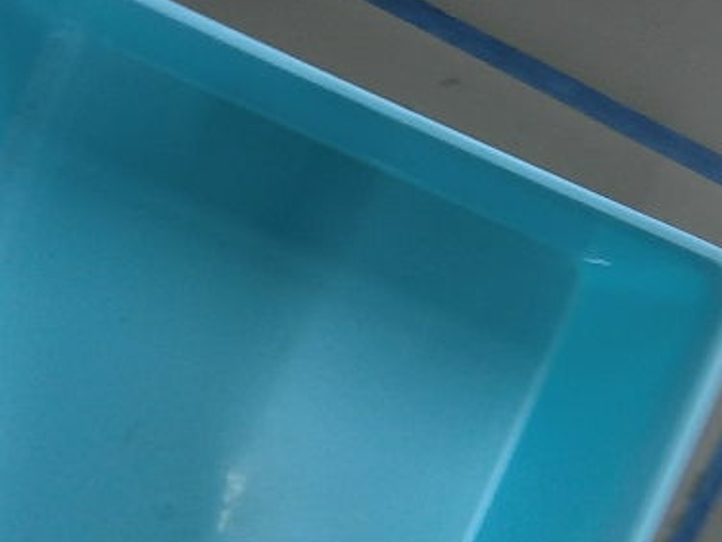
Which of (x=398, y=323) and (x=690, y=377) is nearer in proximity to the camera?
(x=690, y=377)

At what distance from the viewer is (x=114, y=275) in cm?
33.8

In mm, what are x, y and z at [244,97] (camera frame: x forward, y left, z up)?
(323, 43, 64)

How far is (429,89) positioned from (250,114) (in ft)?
0.230

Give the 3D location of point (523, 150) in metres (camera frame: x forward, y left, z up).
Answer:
(0.349, -0.063, 0.047)

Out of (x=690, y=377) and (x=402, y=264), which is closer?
(x=690, y=377)

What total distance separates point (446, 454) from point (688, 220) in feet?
0.433

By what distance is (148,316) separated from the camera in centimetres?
34.0

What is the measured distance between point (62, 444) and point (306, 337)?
10.3 cm

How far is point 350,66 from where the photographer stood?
343 mm

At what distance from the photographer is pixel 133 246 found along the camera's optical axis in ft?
1.110

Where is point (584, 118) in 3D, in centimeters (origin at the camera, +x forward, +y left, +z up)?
(34.9, -8.7, 6.0)

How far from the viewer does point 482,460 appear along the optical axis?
0.351 m

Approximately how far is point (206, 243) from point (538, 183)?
137 millimetres

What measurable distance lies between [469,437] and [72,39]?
0.709 ft

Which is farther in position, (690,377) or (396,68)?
(396,68)

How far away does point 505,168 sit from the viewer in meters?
0.264

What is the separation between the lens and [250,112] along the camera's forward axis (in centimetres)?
33.7

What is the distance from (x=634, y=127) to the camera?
13.79 inches

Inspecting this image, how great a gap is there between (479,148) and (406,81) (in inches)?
3.67

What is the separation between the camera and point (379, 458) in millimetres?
347
